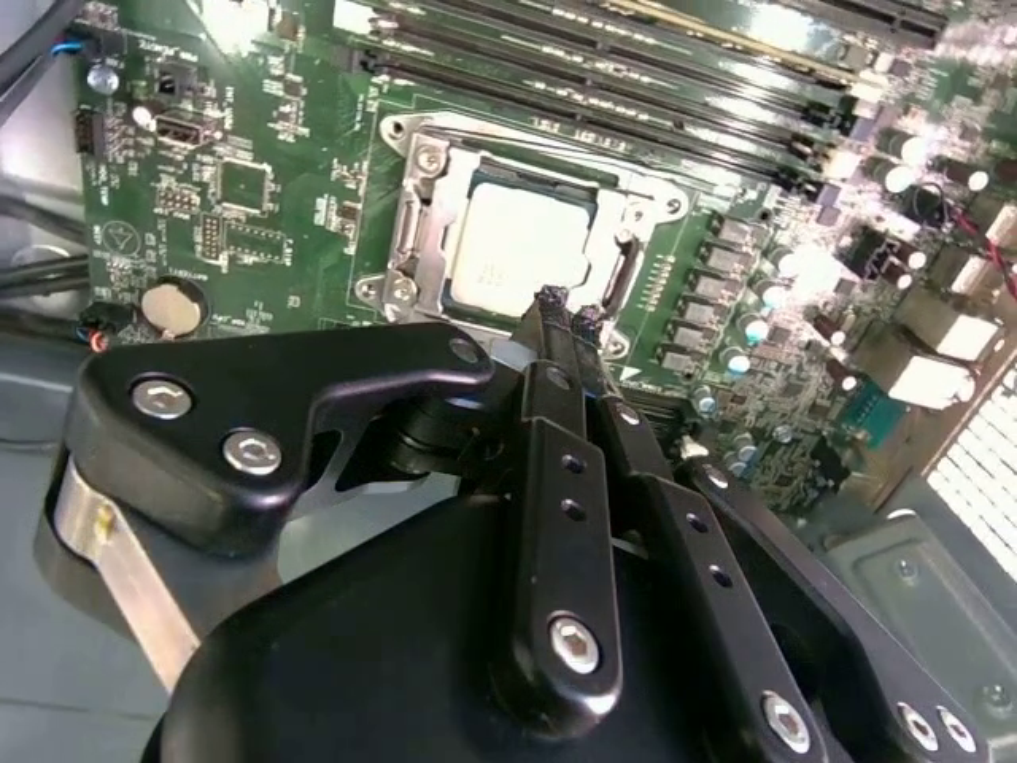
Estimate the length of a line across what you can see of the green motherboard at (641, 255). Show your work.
Actual size ≈ 30.2 cm
Endpoints: (91, 255), (981, 255)
Size in the image = 981 − 91 = 890 px
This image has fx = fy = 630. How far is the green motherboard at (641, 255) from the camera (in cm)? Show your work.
Depth = focal length × actual size ÷ size in the image = 630 × 30.2 ÷ 890 = 21.4 cm
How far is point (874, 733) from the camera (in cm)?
7.6
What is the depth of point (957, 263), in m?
0.212
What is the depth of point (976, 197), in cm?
20.9
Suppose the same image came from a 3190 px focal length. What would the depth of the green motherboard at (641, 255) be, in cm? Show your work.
Depth = focal length × actual size ÷ size in the image = 3190 × 30.2 ÷ 890 = 108.2 cm
